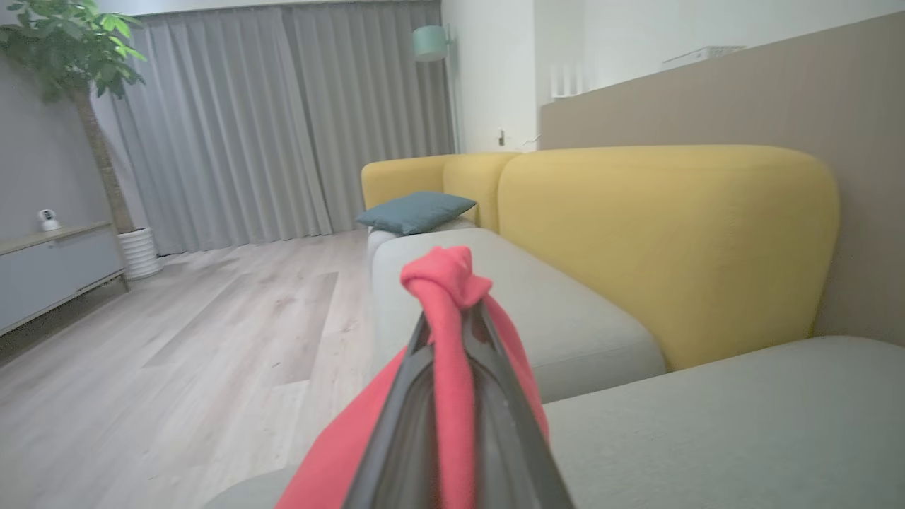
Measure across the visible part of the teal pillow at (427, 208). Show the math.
True size ≈ 49.6 cm
Endpoints: (374, 226), (464, 197)
Apparent size = √((464 − 374)² + (226 − 197)²) = 95 px
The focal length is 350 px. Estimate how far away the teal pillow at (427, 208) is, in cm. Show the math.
Depth = focal length × true size ÷ apparent size = 350 × 49.6 ÷ 95 = 182.7 cm
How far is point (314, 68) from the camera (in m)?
3.149
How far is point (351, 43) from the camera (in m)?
3.158
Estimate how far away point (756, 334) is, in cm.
63.8
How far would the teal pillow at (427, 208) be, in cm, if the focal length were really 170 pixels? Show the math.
Depth = focal length × true size ÷ apparent size = 170 × 49.6 ÷ 95 = 88.8 cm
